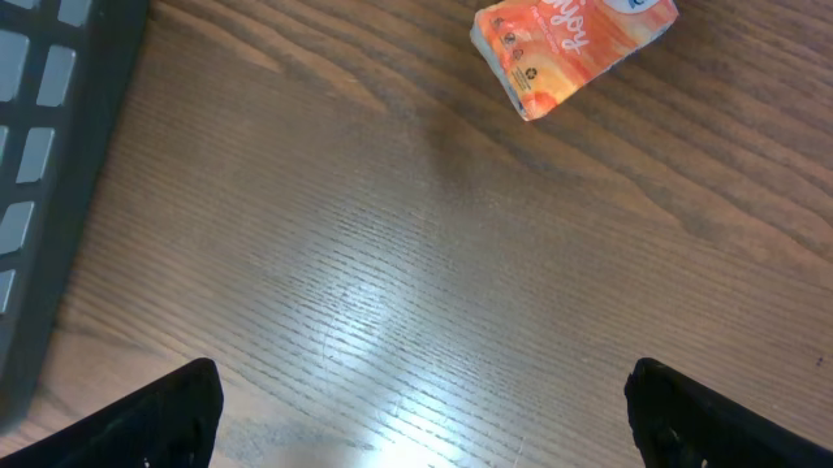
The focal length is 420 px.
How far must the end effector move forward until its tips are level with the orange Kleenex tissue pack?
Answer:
approx. 12.5 cm
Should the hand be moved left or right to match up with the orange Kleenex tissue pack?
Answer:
right
